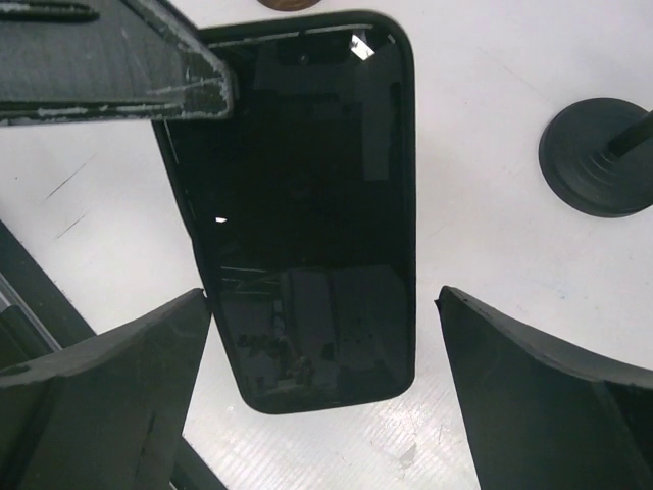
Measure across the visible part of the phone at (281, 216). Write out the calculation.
Real size ≈ 7.5 cm
Endpoints: (187, 227), (414, 202)
Size in the image = √((414 − 187)² + (227 − 202)²) = 228 px
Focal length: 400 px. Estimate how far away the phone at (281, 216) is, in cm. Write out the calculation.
Depth = focal length × real size ÷ size in the image = 400 × 7.5 ÷ 228 = 13.2 cm
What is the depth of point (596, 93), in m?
0.376
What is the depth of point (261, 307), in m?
0.146
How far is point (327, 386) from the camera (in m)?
0.159
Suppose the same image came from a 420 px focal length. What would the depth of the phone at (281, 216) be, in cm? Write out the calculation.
Depth = focal length × real size ÷ size in the image = 420 × 7.5 ÷ 228 = 13.8 cm
